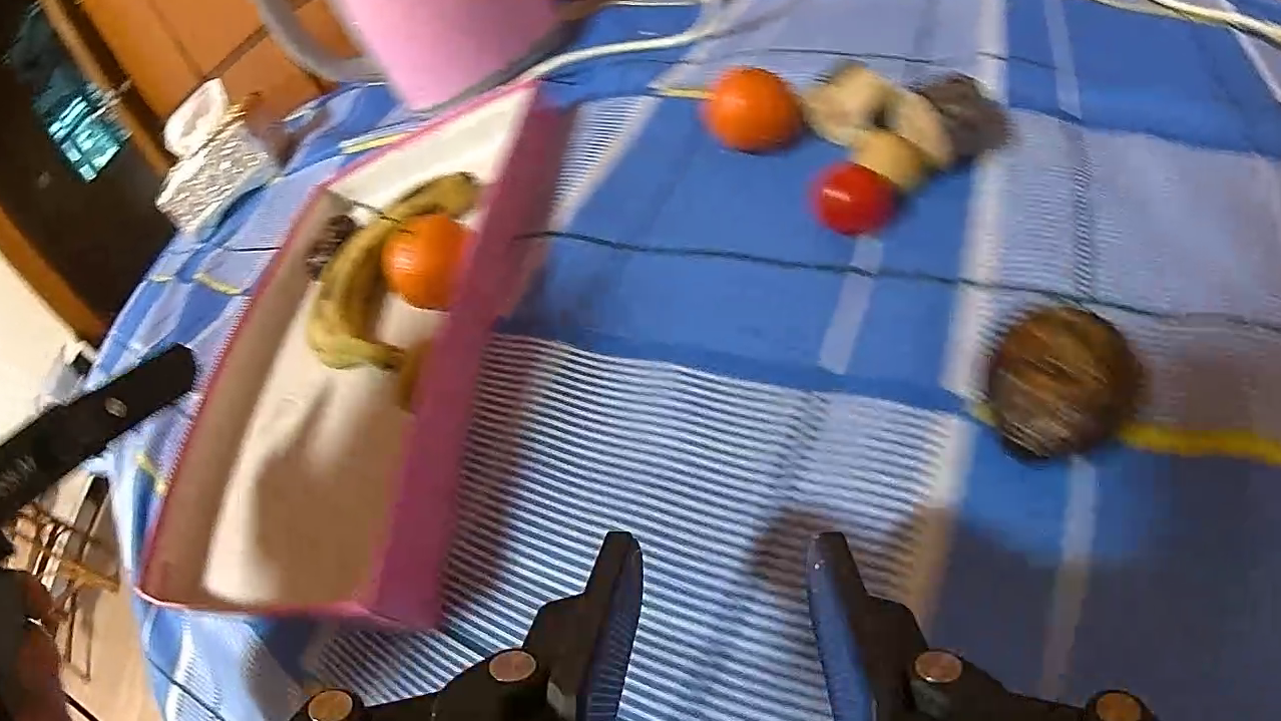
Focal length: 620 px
In the image, is the dark round fruit @ column 1062, row 374 up or down from the red cherry tomato @ column 856, row 202?
A: up
B: down
Answer: B
Is the red cherry tomato @ column 856, row 202 narrow enough for a parallel gripper with a 1 cm stroke?
A: No
B: Yes
Answer: A
Judging by the photo, is the red cherry tomato @ column 856, row 202 more to the left or more to the right than the dark round fruit @ column 1062, row 374?
A: left
B: right
Answer: A
would the red cherry tomato @ column 856, row 202 travel farther from the camera or closer to it on its way to the dark round fruit @ column 1062, row 374?
A: closer
B: farther
Answer: A
